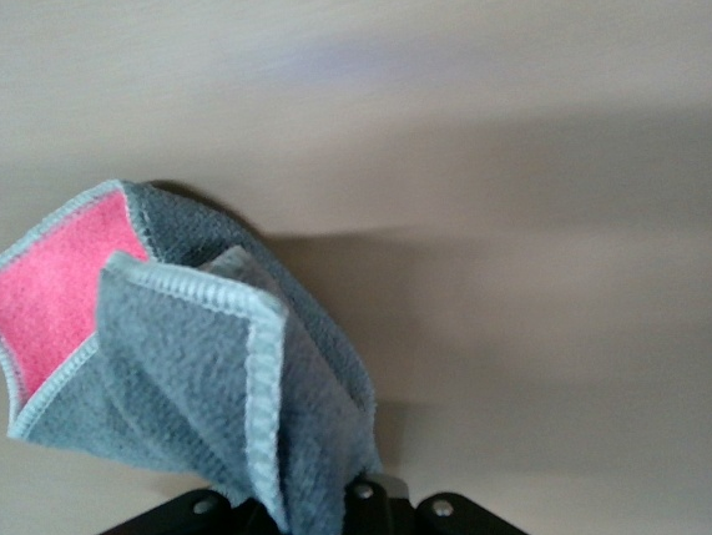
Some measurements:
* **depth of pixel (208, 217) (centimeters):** 14
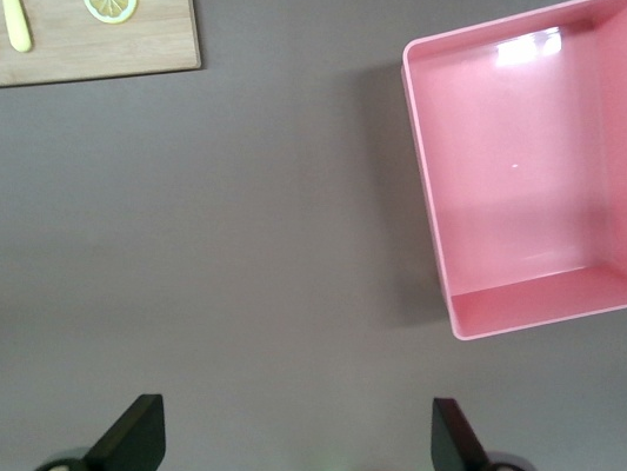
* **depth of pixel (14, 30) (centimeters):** 53
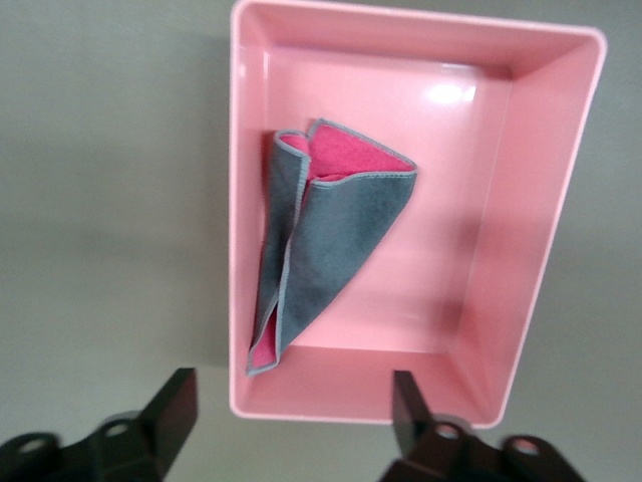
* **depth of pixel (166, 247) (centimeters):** 39
